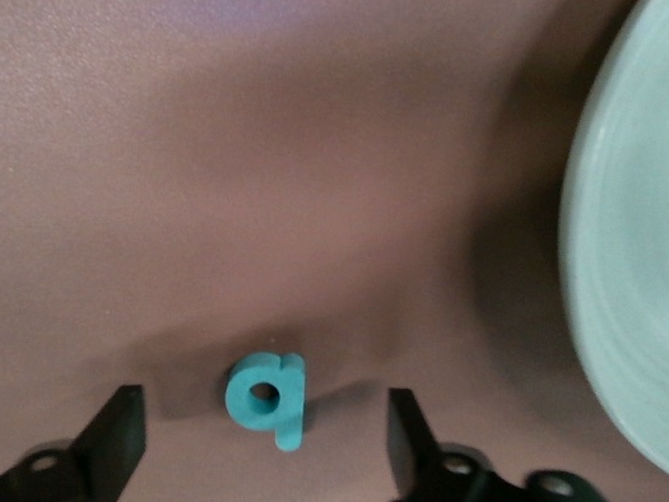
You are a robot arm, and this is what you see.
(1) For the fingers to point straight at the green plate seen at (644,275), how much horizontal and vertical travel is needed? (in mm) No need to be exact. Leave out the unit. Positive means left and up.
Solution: (-112, 47)
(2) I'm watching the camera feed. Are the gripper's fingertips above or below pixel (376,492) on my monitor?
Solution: above
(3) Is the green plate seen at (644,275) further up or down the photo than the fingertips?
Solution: up
